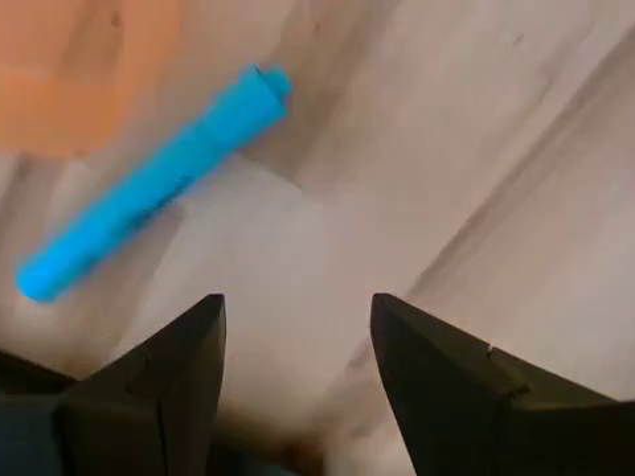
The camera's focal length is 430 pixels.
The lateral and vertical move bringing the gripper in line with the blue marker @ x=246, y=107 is 15 millimeters left and 49 millimeters up.
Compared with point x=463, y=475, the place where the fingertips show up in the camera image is higher.
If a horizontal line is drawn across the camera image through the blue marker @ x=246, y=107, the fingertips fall below it.
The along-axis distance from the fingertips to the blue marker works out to 39 millimeters.
